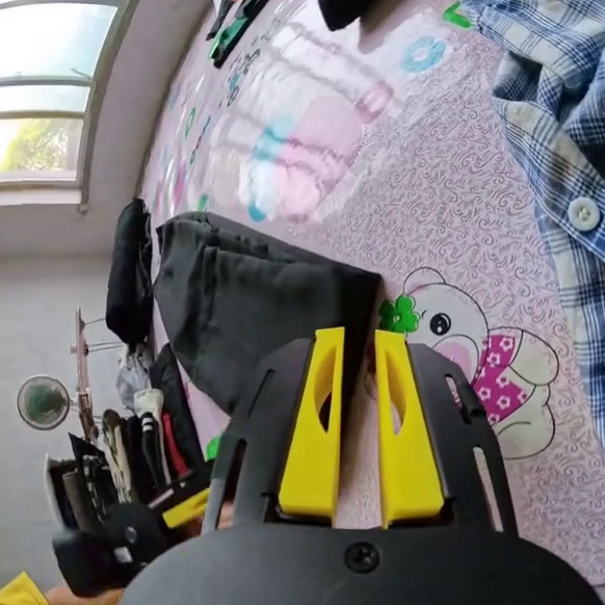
the point at (413, 268) z distance from camera: 173 millimeters
the point at (166, 440)/the point at (134, 378) closer to camera: the point at (166, 440)
nearest pick (the point at (126, 389), the point at (503, 293)): the point at (503, 293)
distance from camera to the point at (474, 256): 139 millimeters
the point at (533, 445) distance from viewpoint: 102 millimeters
point-to-point distance the point at (503, 293)–the point at (134, 378): 1234 millimeters
